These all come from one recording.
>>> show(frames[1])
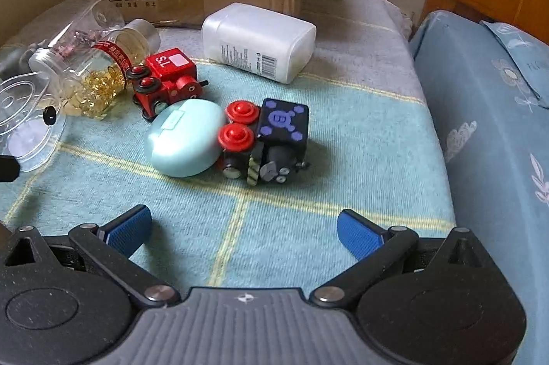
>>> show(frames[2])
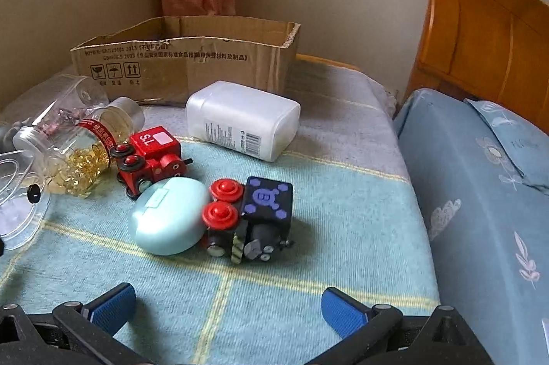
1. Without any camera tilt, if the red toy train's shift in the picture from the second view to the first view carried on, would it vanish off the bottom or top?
top
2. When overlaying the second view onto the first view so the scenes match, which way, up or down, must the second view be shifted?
up
